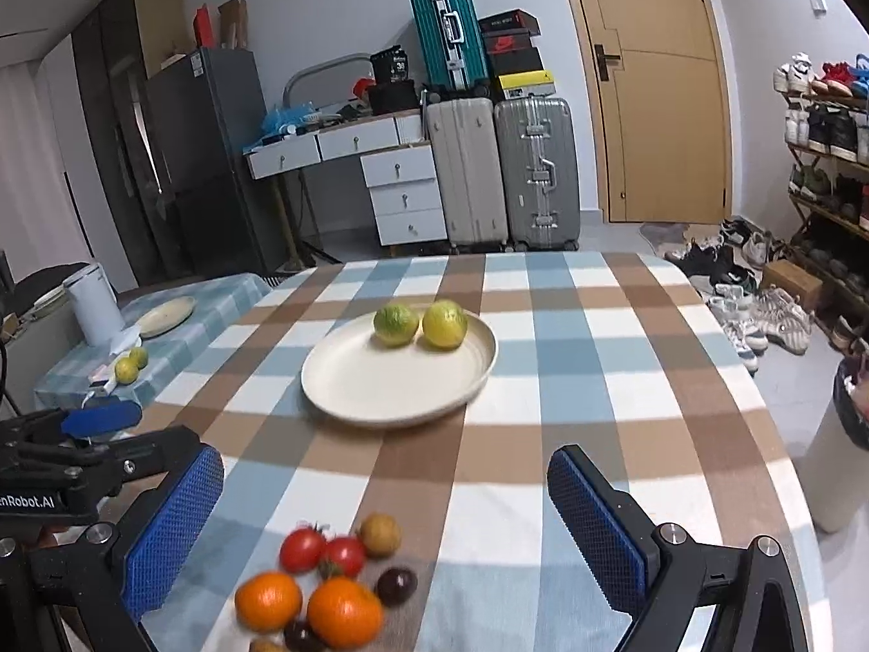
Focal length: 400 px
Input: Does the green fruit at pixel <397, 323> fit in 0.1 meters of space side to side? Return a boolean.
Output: true
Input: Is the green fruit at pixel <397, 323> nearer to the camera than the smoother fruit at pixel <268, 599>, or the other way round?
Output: the smoother fruit
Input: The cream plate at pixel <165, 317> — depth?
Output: approx. 0.933 meters
